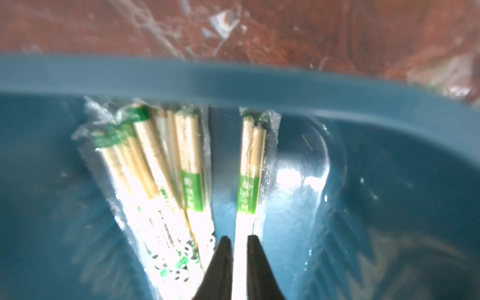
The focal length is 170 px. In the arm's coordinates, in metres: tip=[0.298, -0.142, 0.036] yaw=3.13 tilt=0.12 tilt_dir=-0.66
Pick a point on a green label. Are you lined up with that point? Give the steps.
Green label: at (247, 193)
Where the gripper would land: (241, 219)
Error right in the picture ~ 0.004 m
Error up in the picture ~ 0.020 m
Picture right, in the arm's axes = (cos(yaw), sin(yaw)) = (cos(3.13), sin(3.13)) = (-1.000, 0.012)
Picture up, in the arm's axes = (-sin(yaw), cos(yaw)) = (-0.012, -1.000)
Move = error right * picture right + error up * picture up = 0.004 * (-1.000, 0.012) + 0.020 * (-0.012, -1.000) = (-0.004, -0.020) m
Target = tip + move = (0.298, -0.142) + (-0.004, -0.020) = (0.294, -0.162) m
Distance to move = sqrt((-0.004)**2 + (-0.020)**2) = 0.02040 m
Lined up (within 0.02 m)? 0.02040 >= 0.02, so no
